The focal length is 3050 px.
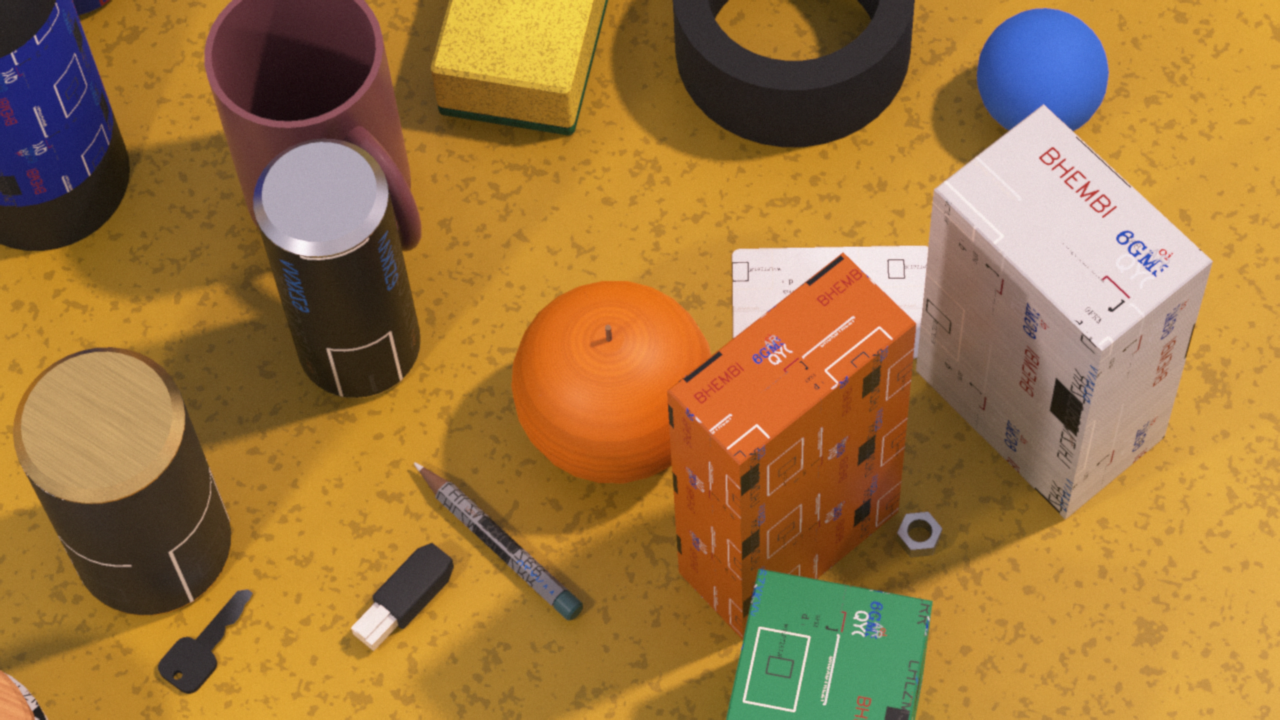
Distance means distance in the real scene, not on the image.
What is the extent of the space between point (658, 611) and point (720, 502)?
0.402 ft

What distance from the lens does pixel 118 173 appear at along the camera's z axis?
1.332 metres

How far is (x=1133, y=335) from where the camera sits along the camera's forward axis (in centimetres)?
113.5

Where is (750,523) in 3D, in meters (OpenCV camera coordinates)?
(0.041, 0.061, 1.142)

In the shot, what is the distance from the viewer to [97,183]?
4.314 feet

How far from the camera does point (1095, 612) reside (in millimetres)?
1241

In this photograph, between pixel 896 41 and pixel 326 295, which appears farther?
pixel 896 41

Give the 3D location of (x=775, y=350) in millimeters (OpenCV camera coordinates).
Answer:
(49, -3, 1107)

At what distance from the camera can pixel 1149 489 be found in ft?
4.149

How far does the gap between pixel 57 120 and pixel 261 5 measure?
0.318ft

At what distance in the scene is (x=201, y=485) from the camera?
47.26 inches

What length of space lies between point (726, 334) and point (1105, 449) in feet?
0.580

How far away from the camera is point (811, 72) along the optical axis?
130.6 cm

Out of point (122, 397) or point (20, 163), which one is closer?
point (122, 397)

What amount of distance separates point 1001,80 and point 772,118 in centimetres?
10.0

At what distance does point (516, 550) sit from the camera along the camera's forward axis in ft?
4.111

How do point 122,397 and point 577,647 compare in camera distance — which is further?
point 577,647
